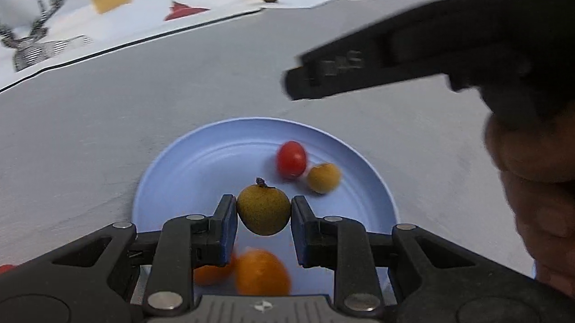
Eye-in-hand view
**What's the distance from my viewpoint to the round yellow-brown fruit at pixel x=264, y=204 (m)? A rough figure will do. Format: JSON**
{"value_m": 0.14}

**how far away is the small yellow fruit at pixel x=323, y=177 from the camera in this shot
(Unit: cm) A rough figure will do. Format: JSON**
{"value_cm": 27}

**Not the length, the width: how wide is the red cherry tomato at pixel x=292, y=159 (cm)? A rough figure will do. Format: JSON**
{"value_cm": 3}

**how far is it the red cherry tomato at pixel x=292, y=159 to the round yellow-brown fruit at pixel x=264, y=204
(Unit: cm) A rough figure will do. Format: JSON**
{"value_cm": 13}

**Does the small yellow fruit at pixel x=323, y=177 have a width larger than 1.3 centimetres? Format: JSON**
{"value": true}

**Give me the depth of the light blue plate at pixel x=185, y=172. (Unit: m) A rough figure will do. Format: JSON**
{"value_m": 0.27}

